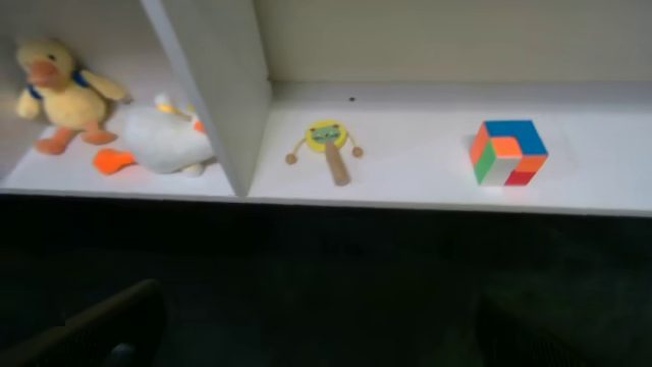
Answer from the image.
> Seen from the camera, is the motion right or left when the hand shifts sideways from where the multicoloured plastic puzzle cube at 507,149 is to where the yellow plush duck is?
left
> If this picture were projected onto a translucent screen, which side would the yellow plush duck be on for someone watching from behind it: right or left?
right
